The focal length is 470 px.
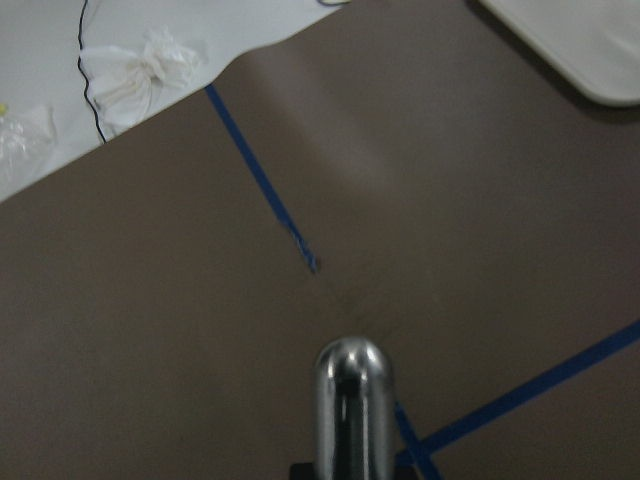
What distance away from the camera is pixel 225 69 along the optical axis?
45.2 centimetres

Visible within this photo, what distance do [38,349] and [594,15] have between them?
0.527 meters

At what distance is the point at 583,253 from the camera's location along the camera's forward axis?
0.305 m

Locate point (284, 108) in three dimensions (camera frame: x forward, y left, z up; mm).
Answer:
(414, 32, 120)

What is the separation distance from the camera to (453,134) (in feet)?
1.187

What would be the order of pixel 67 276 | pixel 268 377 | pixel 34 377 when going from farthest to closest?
1. pixel 67 276
2. pixel 34 377
3. pixel 268 377

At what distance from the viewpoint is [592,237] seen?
30.7 cm

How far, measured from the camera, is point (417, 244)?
0.335m

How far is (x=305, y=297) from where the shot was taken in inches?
13.43

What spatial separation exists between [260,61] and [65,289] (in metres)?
0.271

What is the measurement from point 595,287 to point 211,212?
28.8 centimetres

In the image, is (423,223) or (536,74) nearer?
(423,223)

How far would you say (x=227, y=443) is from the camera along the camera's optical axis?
31.6cm

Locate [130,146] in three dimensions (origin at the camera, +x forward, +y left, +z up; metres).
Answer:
(0.443, 0.181, 0.092)

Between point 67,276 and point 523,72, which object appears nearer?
point 523,72

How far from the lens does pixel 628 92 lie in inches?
13.30

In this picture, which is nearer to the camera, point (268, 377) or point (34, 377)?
point (268, 377)

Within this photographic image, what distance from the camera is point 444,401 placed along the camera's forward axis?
11.51 inches

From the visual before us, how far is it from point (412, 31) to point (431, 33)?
1.7 centimetres

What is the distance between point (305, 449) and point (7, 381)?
0.843 feet

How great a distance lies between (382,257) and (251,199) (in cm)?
12.2

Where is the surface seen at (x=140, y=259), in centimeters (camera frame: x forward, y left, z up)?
(39.0, 15.1, -1.4)

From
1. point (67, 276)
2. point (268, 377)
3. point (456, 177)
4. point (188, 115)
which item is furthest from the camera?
point (188, 115)
